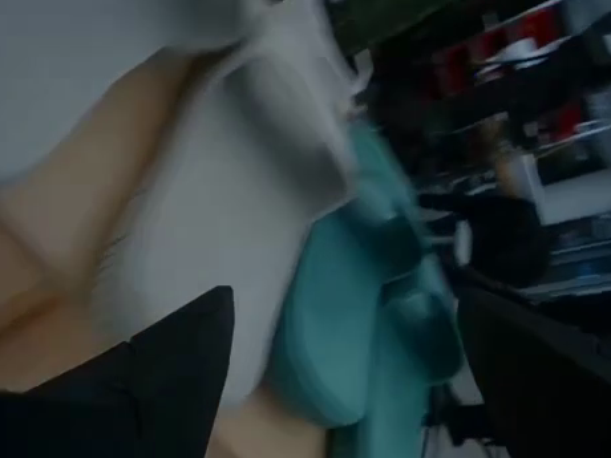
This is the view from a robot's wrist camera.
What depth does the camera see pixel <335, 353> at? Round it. 25 cm.
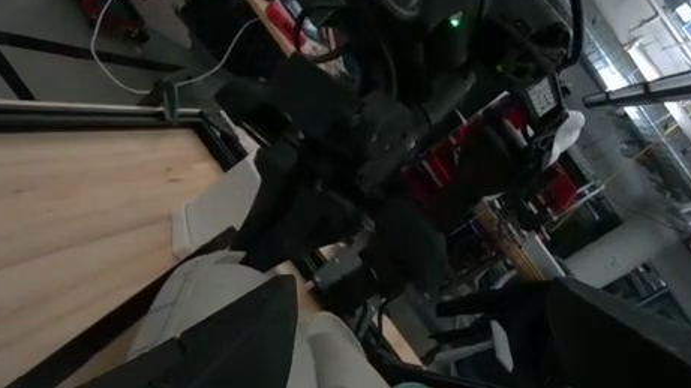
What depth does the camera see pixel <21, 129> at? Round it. 51 cm.
